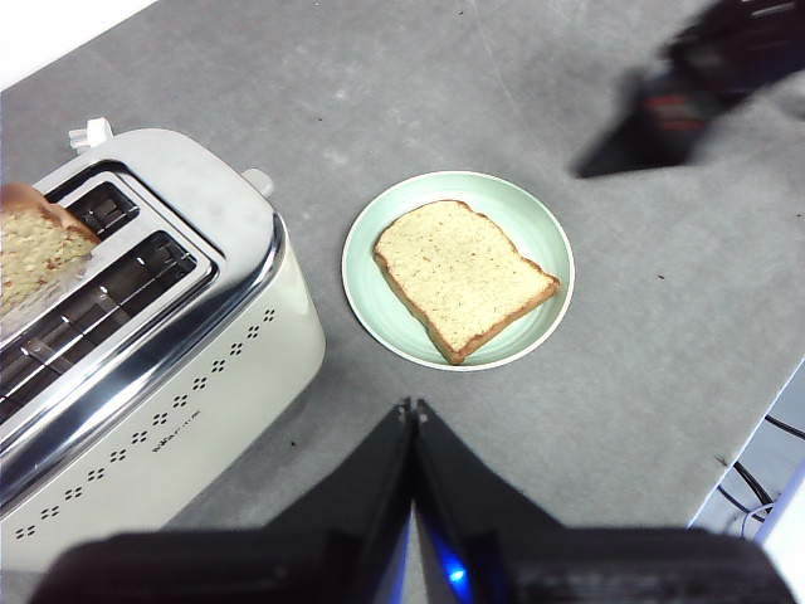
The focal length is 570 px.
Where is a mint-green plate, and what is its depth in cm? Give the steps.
Pixel: (518, 213)
Edges: (342, 271), (574, 271)
Apparent span = 574 - 342 = 232 px
Physical span ~ 20.1 cm
Distance = focal length * physical span / apparent span = 570 * 20.1 / 232 = 49.4 cm
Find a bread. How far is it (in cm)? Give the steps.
Pixel: (448, 261)
Edges: (408, 308), (504, 234)
Apparent span = sqrt((504 - 408)**2 + (308 - 234)**2) = 121 px
Physical span ~ 11.0 cm
Distance = focal length * physical span / apparent span = 570 * 11.0 / 121 = 51.8 cm
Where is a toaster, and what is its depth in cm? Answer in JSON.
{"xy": [144, 376], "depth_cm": 28.8}
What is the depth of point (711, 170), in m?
0.557
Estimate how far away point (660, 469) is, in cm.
43.3
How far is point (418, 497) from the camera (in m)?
0.111
